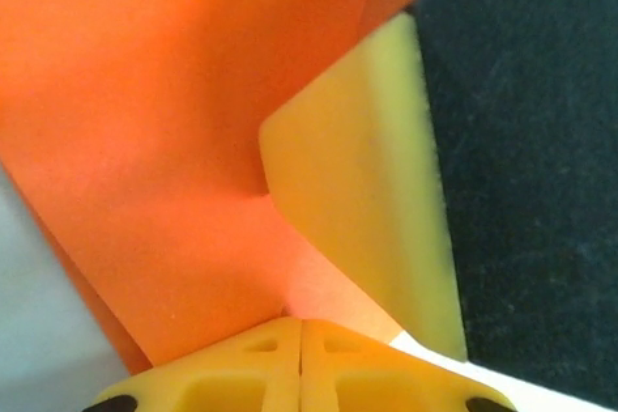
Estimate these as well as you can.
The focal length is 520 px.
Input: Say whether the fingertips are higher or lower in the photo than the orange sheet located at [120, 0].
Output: lower
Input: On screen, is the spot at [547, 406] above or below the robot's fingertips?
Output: below
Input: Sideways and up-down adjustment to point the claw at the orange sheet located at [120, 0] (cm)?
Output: left 2.6cm and up 6.0cm
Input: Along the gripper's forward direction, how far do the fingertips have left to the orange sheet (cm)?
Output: 0.6cm
